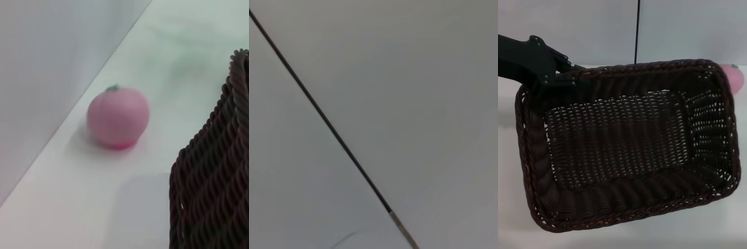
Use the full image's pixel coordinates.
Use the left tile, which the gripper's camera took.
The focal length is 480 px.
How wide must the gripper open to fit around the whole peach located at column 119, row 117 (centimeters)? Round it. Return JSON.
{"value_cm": 6}
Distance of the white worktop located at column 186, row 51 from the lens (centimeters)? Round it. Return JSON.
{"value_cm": 65}
